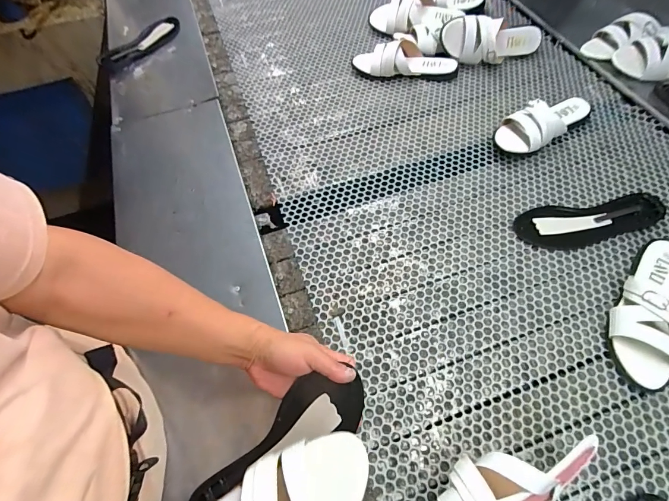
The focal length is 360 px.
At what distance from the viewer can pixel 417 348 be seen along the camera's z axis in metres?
0.531

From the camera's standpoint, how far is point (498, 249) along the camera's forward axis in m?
0.612

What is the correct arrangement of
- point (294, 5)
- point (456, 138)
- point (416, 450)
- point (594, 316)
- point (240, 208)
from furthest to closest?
1. point (294, 5)
2. point (456, 138)
3. point (240, 208)
4. point (594, 316)
5. point (416, 450)

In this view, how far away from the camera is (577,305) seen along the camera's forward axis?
1.796 feet

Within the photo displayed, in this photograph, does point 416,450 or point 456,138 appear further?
point 456,138

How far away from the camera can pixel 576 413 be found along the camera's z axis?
0.470m

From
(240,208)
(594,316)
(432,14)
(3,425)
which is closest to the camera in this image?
(3,425)

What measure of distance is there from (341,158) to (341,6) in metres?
0.642

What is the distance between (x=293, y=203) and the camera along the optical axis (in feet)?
2.276

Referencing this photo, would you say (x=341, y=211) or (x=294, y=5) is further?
(x=294, y=5)

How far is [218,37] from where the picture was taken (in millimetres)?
1017

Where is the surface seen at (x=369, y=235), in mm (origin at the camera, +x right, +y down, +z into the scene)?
(64, -27, 646)

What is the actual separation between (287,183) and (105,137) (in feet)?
2.961

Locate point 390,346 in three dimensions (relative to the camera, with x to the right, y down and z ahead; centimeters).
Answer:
(8.5, 14.7, 53.5)

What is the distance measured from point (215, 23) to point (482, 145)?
83.8 centimetres

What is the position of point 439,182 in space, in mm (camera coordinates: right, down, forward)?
(207, -132, 698)

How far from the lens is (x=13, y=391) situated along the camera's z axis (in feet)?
0.820

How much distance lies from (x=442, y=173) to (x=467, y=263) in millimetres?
209

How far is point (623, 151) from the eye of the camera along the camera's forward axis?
70.6 centimetres

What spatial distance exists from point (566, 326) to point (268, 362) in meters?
0.451

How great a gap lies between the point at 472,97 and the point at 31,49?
4.253ft

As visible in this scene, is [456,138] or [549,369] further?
[456,138]

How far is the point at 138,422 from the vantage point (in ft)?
1.139
